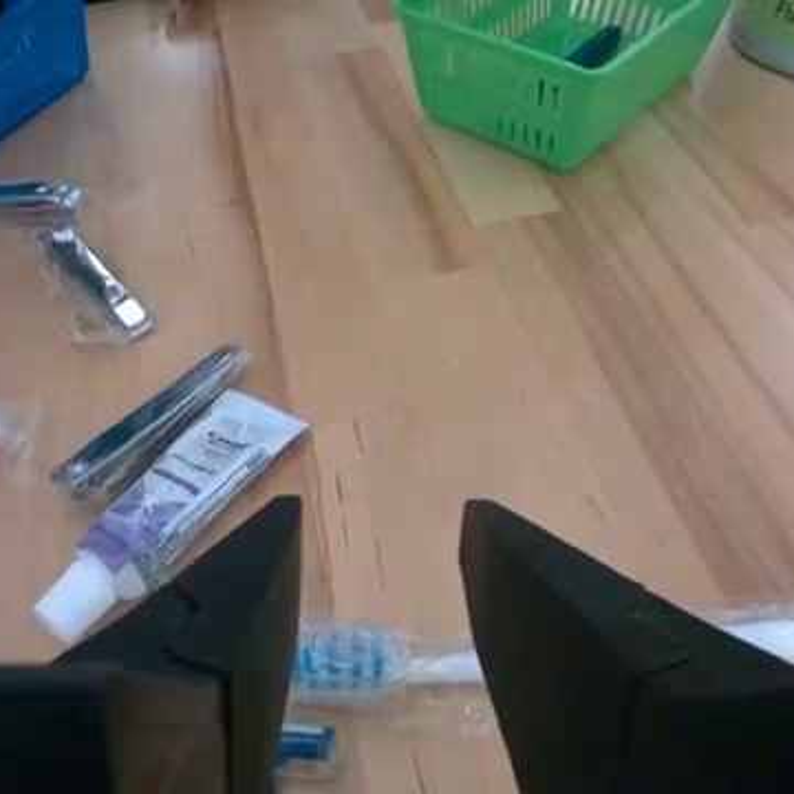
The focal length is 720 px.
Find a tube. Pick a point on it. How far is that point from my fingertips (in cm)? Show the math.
Where the fingertips would meet: pixel (398, 523), depth: about 10.9 cm
Tube: pixel (155, 519), depth: about 21.8 cm
Ahead = object depth - fingertip depth = 21.8 - 10.9 = 10.9 cm
Right of the fingertips: about -6.3 cm
Down from the fingertips: about 1.7 cm
Straight-line distance = sqrt(ahead^2 + right^2 + down^2) = sqrt(10.9^2 + (-6.3)^2 + 1.7^2) = 12.7 cm
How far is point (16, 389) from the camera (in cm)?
27.5
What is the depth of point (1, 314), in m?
0.303
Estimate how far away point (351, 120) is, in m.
0.375
